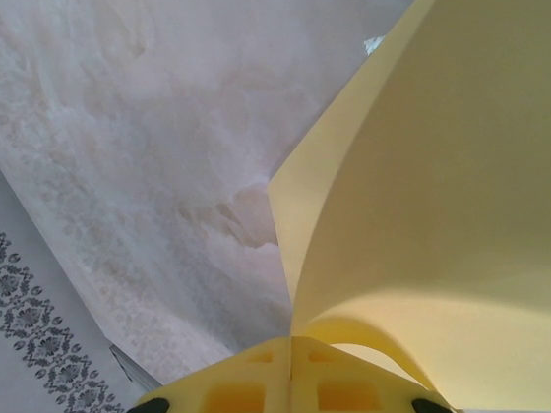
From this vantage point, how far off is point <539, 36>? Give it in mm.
61 millimetres.
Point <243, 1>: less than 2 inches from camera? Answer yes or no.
No.
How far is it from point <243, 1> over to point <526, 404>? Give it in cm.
13.1 centimetres.
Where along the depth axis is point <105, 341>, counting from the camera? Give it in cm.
64.1 centimetres.
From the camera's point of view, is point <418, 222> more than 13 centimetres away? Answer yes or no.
No.
